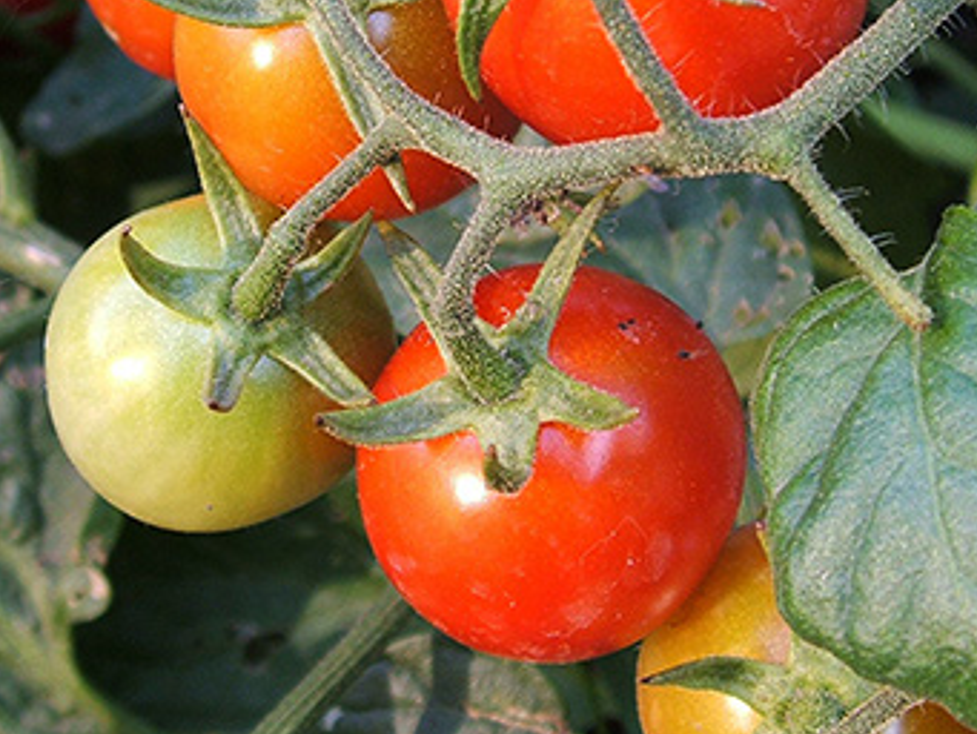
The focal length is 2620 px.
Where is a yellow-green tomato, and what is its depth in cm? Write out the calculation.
Position in the image: (167, 385)
Edge pixels: (50, 319), (350, 463)
Span in the image = √((350 - 50)² + (463 - 319)²) = 333 px
Actual span ≈ 2.6 cm
Depth = focal length × actual span / span in the image = 2620 × 2.6 / 333 = 20.5 cm
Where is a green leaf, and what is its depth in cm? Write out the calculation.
Position in the image: (944, 474)
Edge pixels: (938, 698), (955, 210)
Span in the image = √((955 - 938)² + (698 - 210)²) = 488 px
Actual span ≈ 3.2 cm
Depth = focal length × actual span / span in the image = 2620 × 3.2 / 488 = 17.2 cm
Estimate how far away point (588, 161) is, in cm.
17.8
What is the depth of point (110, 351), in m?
0.207
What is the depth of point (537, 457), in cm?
19.0
